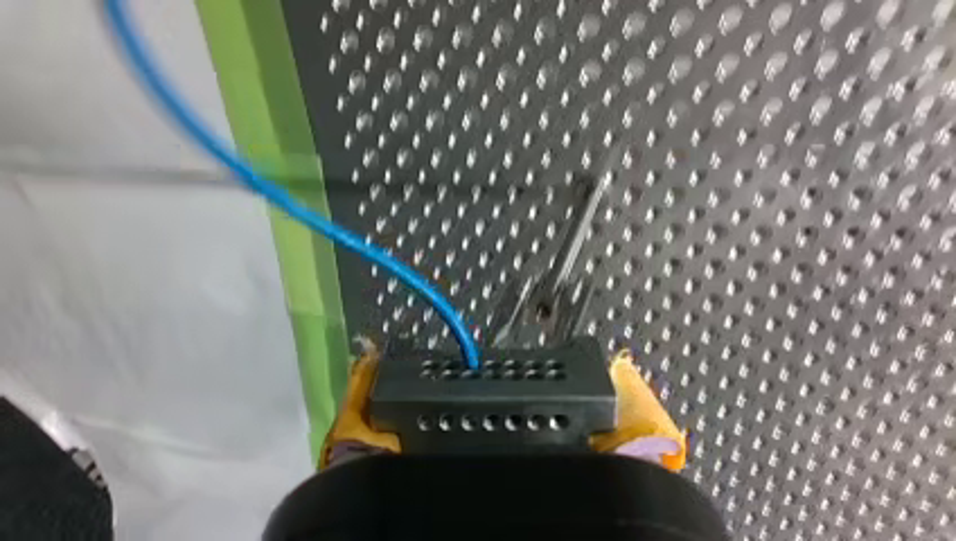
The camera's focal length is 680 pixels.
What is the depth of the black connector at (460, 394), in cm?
11.2
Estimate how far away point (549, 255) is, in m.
0.367
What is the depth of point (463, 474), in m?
0.082
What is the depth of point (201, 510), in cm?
59.7
